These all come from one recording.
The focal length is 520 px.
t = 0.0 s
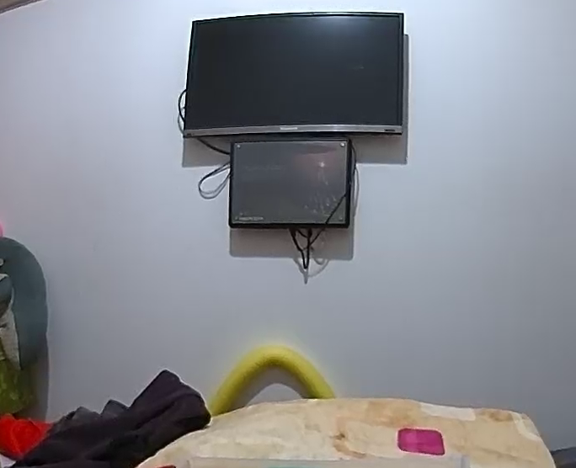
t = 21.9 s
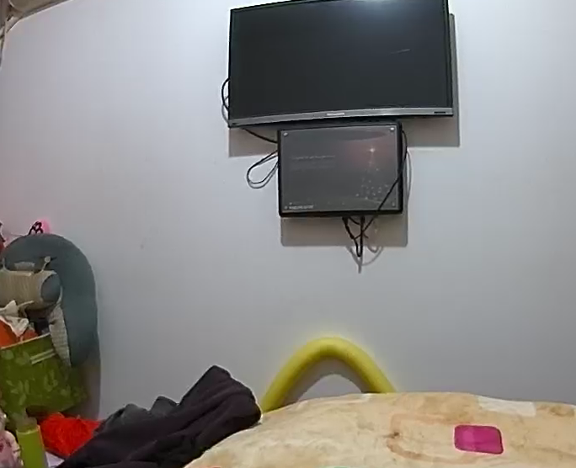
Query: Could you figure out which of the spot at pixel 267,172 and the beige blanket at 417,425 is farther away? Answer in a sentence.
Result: The spot at pixel 267,172 lies farther out.
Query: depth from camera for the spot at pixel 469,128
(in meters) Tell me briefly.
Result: 1.61 metres.
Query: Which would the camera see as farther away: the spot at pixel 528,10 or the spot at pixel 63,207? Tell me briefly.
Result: The spot at pixel 63,207.
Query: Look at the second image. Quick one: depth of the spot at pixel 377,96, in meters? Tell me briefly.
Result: Somewhere near 1.61 metres.
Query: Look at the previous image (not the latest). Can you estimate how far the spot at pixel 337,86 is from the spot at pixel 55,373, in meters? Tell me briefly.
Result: approx 1.49 metres
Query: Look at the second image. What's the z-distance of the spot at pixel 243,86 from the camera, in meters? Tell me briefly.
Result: Estimated at 1.72 metres.
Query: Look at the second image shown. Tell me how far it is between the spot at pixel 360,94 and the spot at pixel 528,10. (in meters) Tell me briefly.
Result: Close to 0.67 metres.
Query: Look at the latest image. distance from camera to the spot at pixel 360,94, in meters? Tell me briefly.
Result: Around 1.62 metres.
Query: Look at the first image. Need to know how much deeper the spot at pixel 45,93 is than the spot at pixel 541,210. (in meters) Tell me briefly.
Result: Approximately 0.27 metres.
